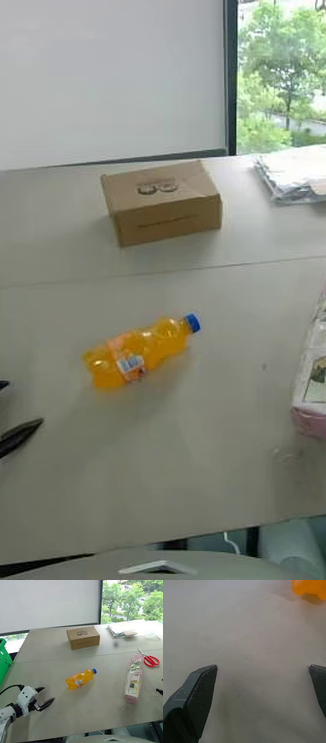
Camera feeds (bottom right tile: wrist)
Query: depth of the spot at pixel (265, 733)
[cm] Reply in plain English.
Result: Relative to the camera, the spot at pixel (265, 733) sits at a depth of 8.5 cm.
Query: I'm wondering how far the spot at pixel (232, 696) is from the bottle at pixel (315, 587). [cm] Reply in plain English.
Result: The vector from the bottle at pixel (315, 587) to the spot at pixel (232, 696) has a length of 11.6 cm.
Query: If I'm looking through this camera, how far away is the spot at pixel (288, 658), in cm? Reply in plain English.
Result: The depth of the spot at pixel (288, 658) is 10.7 cm.
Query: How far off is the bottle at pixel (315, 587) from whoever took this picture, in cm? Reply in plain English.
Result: From where the picture was taken, the bottle at pixel (315, 587) is about 11.4 cm away.
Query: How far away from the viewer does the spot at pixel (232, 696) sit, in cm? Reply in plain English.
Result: The distance from the camera to the spot at pixel (232, 696) is 10.0 cm.
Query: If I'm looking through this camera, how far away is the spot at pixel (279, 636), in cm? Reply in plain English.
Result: From the viewpoint of this photo, the spot at pixel (279, 636) is 11.9 cm away.
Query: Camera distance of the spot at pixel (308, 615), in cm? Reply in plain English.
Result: The camera's distance to the spot at pixel (308, 615) comes out to 12.5 cm.
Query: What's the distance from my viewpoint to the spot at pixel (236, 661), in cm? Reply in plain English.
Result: The spot at pixel (236, 661) sits 11.3 cm from the camera.
